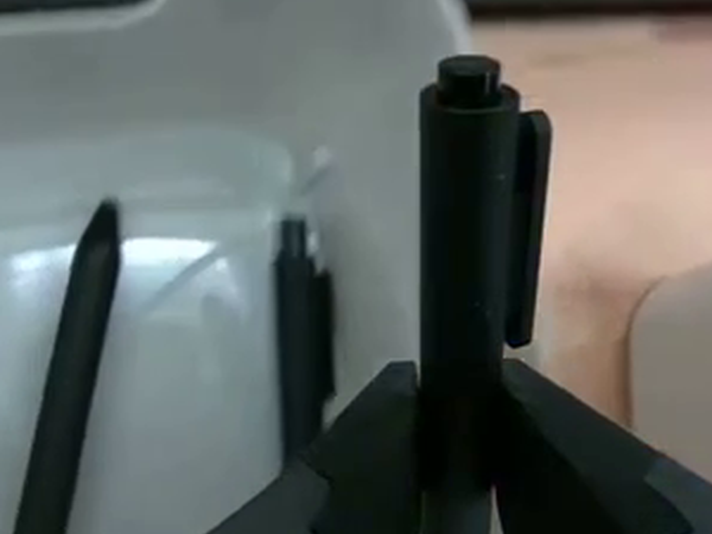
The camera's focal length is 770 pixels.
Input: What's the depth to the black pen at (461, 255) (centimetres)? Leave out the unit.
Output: 8.5
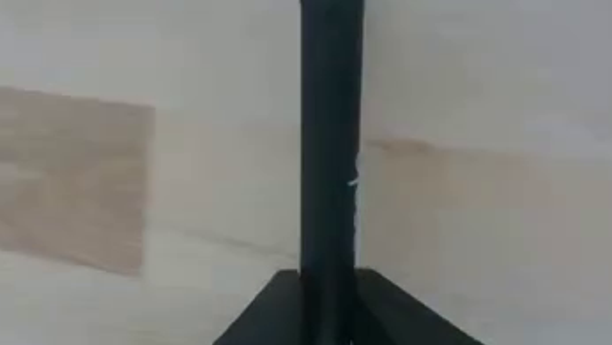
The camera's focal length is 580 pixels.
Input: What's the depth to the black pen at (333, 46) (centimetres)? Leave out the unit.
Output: 8.9
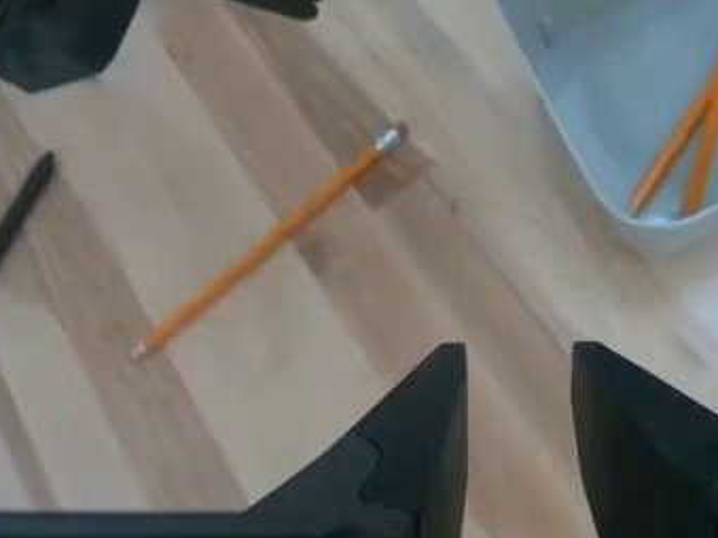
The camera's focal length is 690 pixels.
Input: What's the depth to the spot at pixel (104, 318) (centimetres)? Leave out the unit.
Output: 39.8
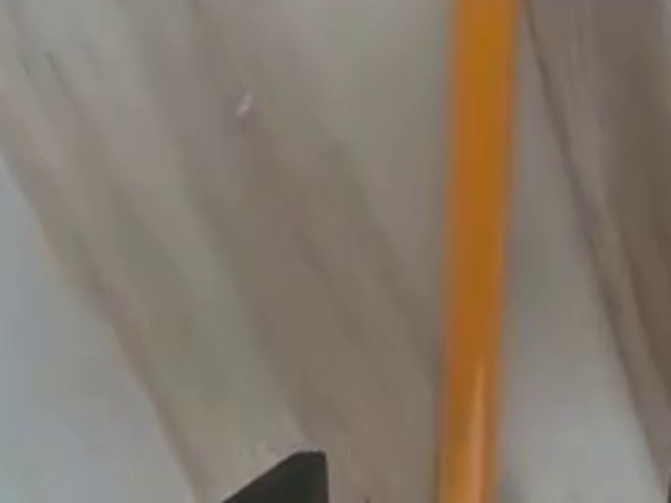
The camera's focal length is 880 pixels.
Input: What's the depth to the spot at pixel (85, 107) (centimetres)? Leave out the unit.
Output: 11.7
